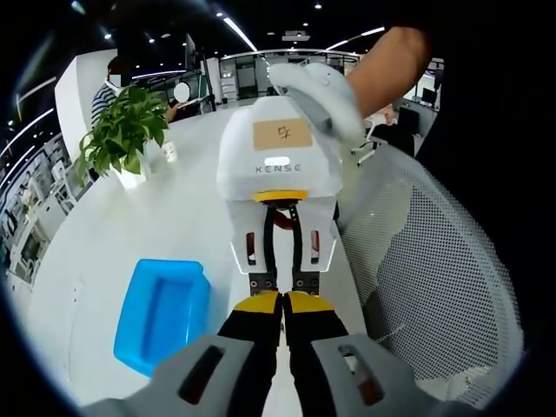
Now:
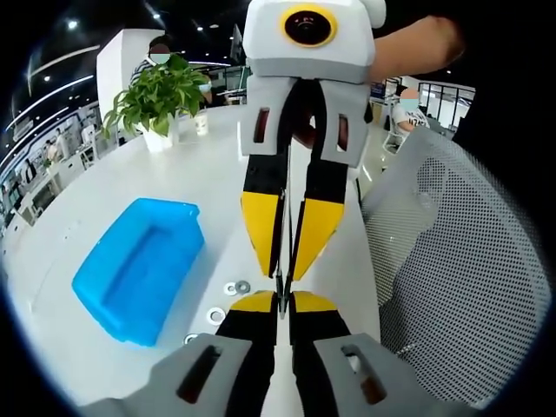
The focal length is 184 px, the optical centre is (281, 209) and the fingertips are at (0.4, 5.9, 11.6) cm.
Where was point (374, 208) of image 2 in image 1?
[349, 221]
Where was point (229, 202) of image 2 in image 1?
[221, 240]
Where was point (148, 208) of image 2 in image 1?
[154, 268]
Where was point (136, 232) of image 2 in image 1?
[149, 291]
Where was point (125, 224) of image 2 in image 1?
[138, 288]
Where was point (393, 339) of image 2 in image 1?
[378, 328]
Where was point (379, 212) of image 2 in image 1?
[354, 222]
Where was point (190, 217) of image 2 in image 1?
[196, 273]
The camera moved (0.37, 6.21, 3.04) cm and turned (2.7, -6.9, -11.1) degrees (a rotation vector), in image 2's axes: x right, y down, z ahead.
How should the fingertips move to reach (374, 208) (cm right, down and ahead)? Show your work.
In image 1: (349, 221)
Lens distortion: small
With the camera's turn undone = (349, 221) rotated by (-2.7, 6.9, 11.1) degrees = (371, 246)
Disparity in y = 246 - 208 = 38 px
Pixels from centre = 246 - 209 = 37 px
Depth = (focal length * move down - pixels from centre * move ahead) / disparity = (184 * 6.21 - 37 * 3.04) / 38 = (1142.64 - 112.48) / 38 = 1030.16 / 38 = 27.1 cm
Right of the camera: about 15.1 cm
Down from the camera: about -0.1 cm
Offset = (right, down, depth) - fingertips = (15.1, -0.1, 27.1) - (0.4, 5.9, 11.6) = (14.7, -6.0, 15.5) cm
Would closing now pinch that exact spot? no
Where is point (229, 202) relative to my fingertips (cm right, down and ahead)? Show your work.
In image 1: (221, 240)
Lens distortion: small
With the camera's turn undone = (221, 240) rotated by (-2.7, 6.9, 11.1) degrees = (239, 238)
Disparity in y = 238 - 202 = 36 px
Pixels from centre = 238 - 209 = 29 px
Depth = (focal length * move down - pixels from centre * move ahead) / disparity = (184 * 6.21 - 29 * 3.04) / 36 = (1142.64 - 88.16) / 36 = 1054.48 / 36 = 29.3 cm
Right of the camera = (x - centre x) * depth / focal length = (229 - 281) * 29.3 / 184 = -8.3 cm
Down from the camera = (y - centre y) * depth / focal length = (202 - 209) * 29.3 / 184 = -1.1 cm
Offset = (right, down, depth) - fingertips = (-8.3, -1.1, 29.3) - (0.4, 5.9, 11.6) = (-8.7, -7.0, 17.7) cm
Would closing now pinch that exact spot? no
